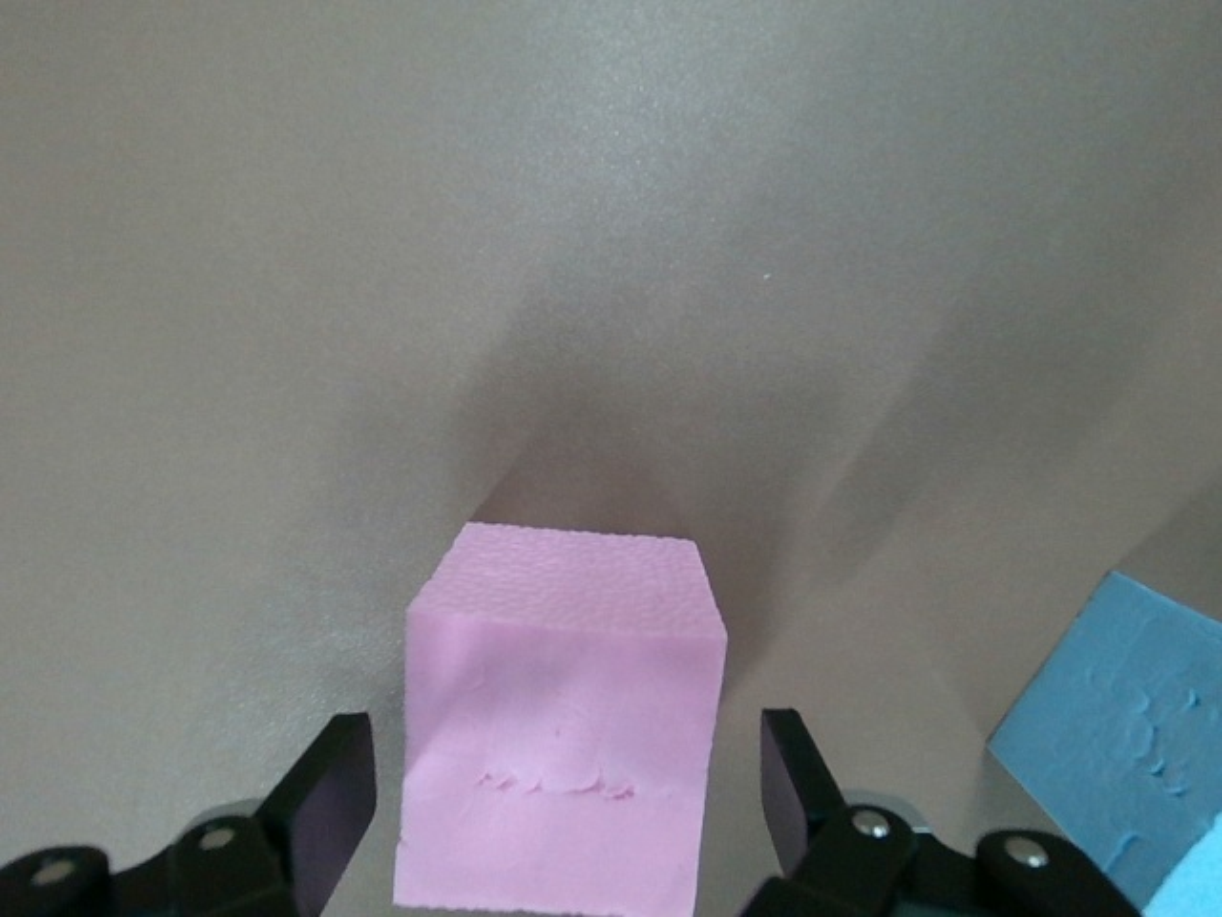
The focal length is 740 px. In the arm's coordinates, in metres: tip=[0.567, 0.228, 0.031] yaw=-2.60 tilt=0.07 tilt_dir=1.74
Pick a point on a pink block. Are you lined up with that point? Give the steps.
Pink block: pixel (564, 734)
Where the gripper would land: (566, 730)
Gap right in the image: about 0.001 m
Gap up in the image: about 0.012 m
Image right, in the arm's axes = (cos(yaw), sin(yaw)) = (cos(-2.60), sin(-2.60)) = (-0.857, -0.516)
Image up, in the arm's axes = (-sin(yaw), cos(yaw)) = (0.516, -0.857)
Move = gap right * image right + gap up * image up = 0.001 * (-0.857, -0.516) + 0.012 * (0.516, -0.857) = (0.005, -0.011) m
Goal = tip + move = (0.567, 0.228) + (0.005, -0.011) = (0.572, 0.217) m
Distance to move = sqrt(0.005^2 + (-0.011)^2) = 0.012 m
Lined up (within 0.02 m)? 0.012 < 0.02, so yes
